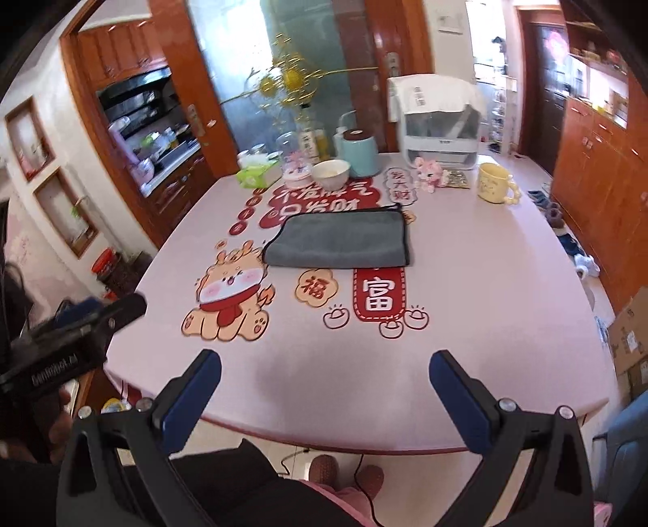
**How much deeper does the spot at pixel (525, 202) sit in the image than the spot at pixel (532, 300)?**
Around 168 millimetres

**How much deeper does the spot at pixel (148, 280) sit in the image than the spot at pixel (447, 240)?**
Around 132 millimetres

**How much deeper does the spot at pixel (175, 130) sit in the image than the spot at pixel (432, 259)?**
Around 1213 millimetres

**What depth does the camera see the spot at pixel (385, 407) at?**
Around 301 millimetres

**Please give distance of the spot at pixel (385, 407) from the spot at pixel (525, 202).**
Around 658 millimetres

**how far between the spot at pixel (175, 130) and the spot at pixel (432, 259)**
Around 2381 millimetres

